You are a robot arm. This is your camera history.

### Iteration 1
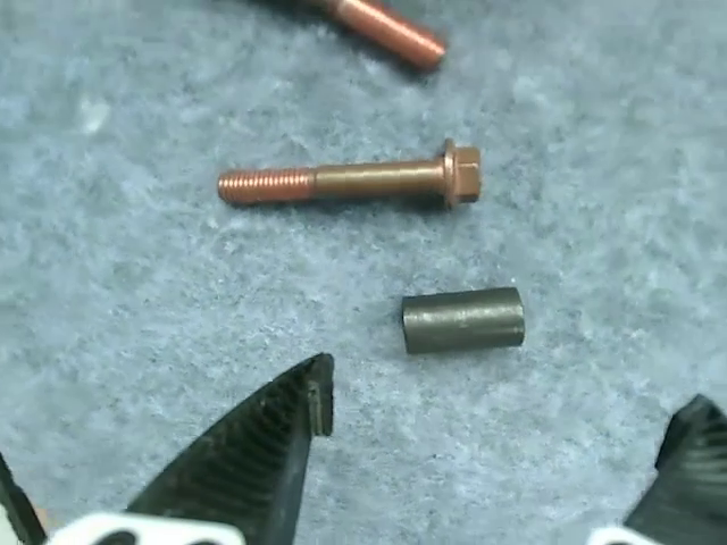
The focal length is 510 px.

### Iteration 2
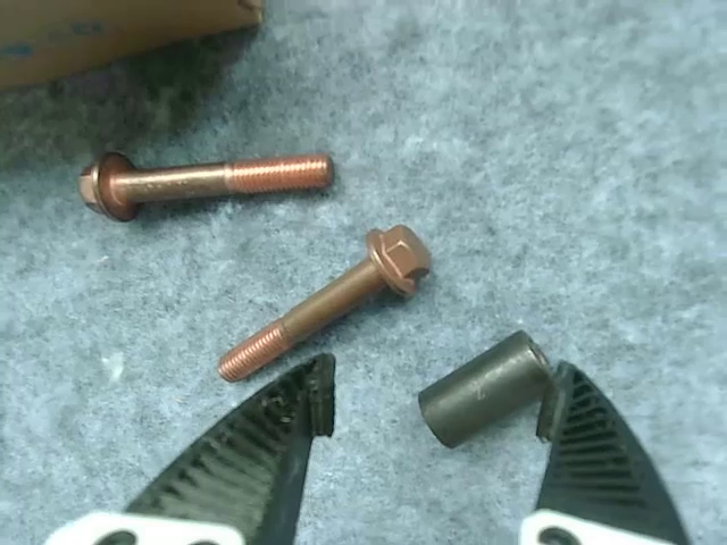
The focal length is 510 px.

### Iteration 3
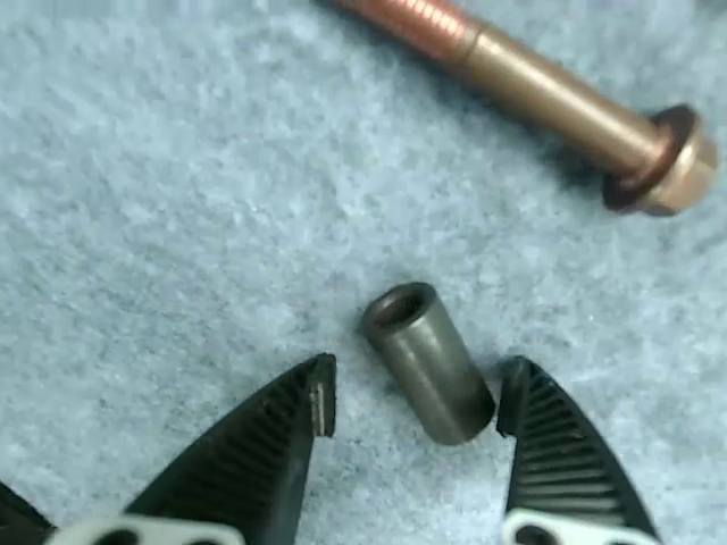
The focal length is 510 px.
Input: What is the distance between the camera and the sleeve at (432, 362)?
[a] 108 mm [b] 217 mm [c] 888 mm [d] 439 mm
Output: [a]
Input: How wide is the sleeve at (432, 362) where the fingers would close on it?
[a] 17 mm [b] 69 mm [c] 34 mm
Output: [a]
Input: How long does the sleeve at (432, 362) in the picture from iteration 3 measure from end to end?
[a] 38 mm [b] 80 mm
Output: [a]
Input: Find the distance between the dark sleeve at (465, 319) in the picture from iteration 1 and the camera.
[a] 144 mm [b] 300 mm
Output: [a]
